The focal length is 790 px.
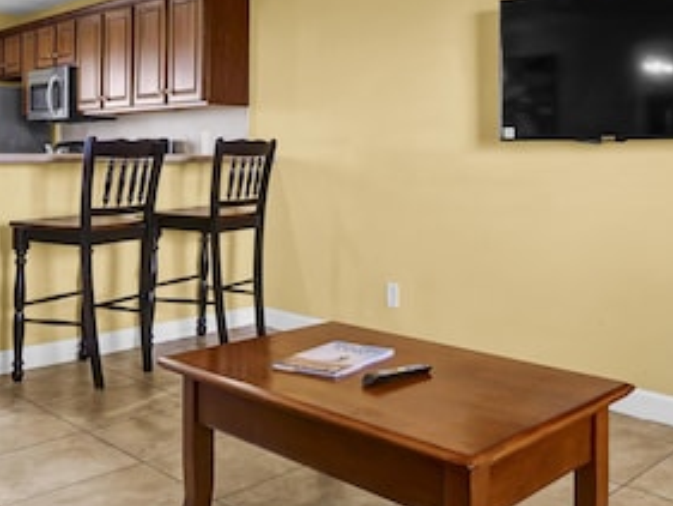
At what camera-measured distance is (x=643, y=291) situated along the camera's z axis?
3.15 meters

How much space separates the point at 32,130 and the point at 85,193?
3890 millimetres

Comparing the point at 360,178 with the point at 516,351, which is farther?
the point at 360,178

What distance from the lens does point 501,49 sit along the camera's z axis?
3492mm

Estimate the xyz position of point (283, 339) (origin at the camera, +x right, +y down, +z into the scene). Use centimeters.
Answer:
(-16, 27, 267)

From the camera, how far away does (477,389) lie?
6.80 feet

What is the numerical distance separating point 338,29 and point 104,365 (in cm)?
217

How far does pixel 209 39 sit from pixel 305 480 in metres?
3.10

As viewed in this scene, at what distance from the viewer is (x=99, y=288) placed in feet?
14.9

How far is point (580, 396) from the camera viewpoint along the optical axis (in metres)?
1.95

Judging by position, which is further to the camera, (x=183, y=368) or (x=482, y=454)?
(x=183, y=368)

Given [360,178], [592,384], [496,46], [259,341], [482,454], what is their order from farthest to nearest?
[360,178]
[496,46]
[259,341]
[592,384]
[482,454]

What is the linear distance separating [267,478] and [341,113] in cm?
228

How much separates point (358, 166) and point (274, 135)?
812 mm

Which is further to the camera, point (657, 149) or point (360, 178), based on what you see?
point (360, 178)

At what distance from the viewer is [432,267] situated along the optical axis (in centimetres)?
406

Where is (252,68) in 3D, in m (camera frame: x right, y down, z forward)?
(-0.52, -1.20, 5.15)

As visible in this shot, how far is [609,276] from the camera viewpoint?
3.27 metres

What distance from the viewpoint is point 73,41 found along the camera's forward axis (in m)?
6.34

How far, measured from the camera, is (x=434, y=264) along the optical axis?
4.04 meters

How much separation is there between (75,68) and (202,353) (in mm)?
4488

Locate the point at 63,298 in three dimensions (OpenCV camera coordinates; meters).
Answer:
(-1.33, 0.21, 4.28)

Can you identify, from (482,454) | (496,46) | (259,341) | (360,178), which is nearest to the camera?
(482,454)
